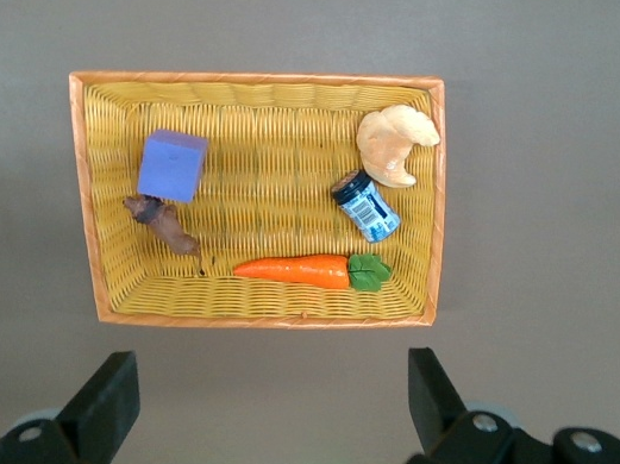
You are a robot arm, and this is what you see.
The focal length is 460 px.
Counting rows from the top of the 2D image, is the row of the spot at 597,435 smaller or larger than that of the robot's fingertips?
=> Larger.
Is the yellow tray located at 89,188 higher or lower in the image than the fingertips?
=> Higher.
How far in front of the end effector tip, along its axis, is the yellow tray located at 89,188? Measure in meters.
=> 0.339 m.
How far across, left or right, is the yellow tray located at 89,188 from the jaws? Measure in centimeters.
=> Left: 21.9 cm.
